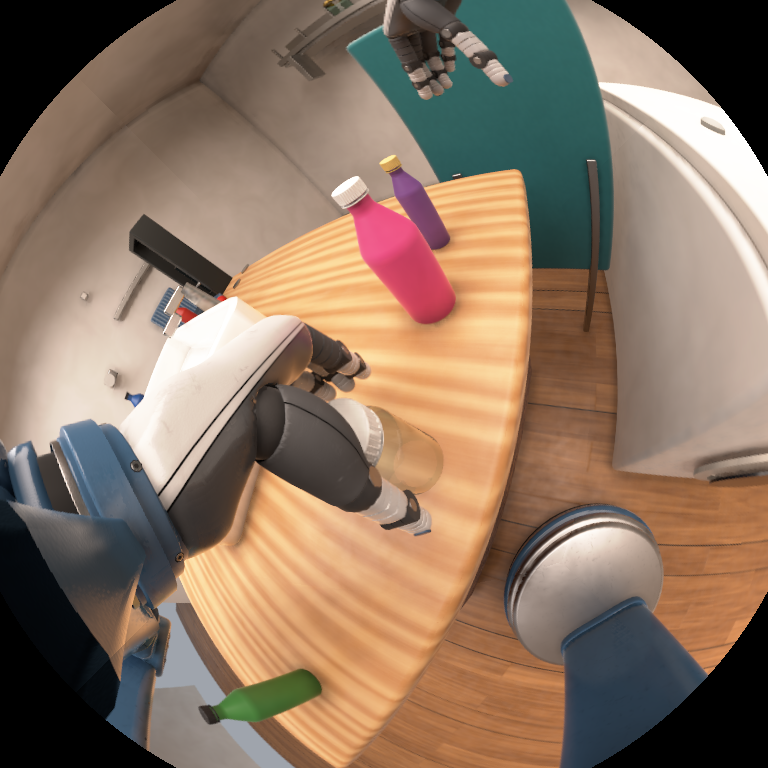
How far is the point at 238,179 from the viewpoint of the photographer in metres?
1.68

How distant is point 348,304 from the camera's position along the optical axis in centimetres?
45.4

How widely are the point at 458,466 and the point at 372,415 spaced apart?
12.5 cm

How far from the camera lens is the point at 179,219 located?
54.43 inches

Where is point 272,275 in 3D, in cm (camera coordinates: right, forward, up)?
(-37.2, 77.2, 36.2)

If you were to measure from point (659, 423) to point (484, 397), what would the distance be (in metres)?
0.58

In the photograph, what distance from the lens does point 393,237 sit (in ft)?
0.74

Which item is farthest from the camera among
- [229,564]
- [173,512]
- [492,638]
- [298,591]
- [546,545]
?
[492,638]

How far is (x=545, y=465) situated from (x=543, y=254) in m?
0.82

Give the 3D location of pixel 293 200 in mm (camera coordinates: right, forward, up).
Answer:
(-970, 2226, 1966)

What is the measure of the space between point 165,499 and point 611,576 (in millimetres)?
966

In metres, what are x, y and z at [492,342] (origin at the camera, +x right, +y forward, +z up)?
(0.123, 0.279, 0.047)

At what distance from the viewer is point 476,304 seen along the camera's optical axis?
0.31 m

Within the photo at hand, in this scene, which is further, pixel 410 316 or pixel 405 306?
pixel 410 316

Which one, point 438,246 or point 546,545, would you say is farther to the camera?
point 546,545

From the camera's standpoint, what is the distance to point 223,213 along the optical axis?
168.4 cm

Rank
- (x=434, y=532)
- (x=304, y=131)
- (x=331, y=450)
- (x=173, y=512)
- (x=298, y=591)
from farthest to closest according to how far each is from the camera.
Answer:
(x=304, y=131) > (x=298, y=591) > (x=434, y=532) > (x=331, y=450) > (x=173, y=512)

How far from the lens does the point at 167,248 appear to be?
85.2cm

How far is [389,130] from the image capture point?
1.57 meters

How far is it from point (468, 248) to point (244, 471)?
40.6 cm

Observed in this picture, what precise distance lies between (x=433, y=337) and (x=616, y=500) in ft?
3.48

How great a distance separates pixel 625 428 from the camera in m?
0.65
